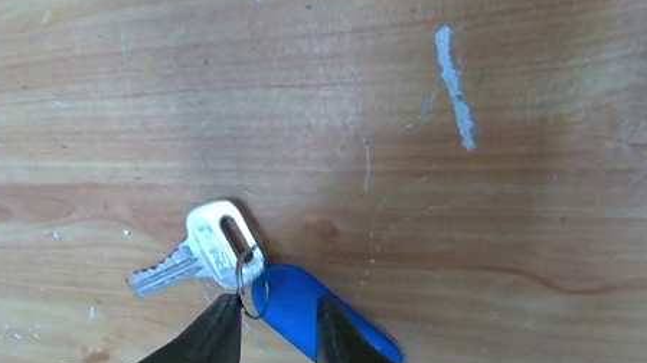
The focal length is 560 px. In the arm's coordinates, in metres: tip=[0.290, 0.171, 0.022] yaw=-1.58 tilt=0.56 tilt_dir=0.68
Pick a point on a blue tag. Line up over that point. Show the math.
Blue tag: pixel (291, 311)
Going straight down, the gripper lands at: (280, 306)
Error right in the image ≈ 0.003 m
Error up in the image ≈ 0.000 m
Image right, in the arm's axes = (cos(yaw), sin(yaw)) = (cos(-1.58), sin(-1.58)) = (-0.009, -1.000)
Image up, in the arm's axes = (-sin(yaw), cos(yaw)) = (1.000, -0.009)
Move = error right * image right + error up * image up = 0.003 * (-0.009, -1.000) + 0.000 * (1.000, -0.009) = (0.000, -0.003) m
Goal = tip + move = (0.290, 0.171) + (0.000, -0.003) = (0.290, 0.168) m
Distance to move = sqrt(0.000^2 + (-0.003)^2) = 0.003 m
Already lined up (within 0.02 m)? 0.003 < 0.02, so yes
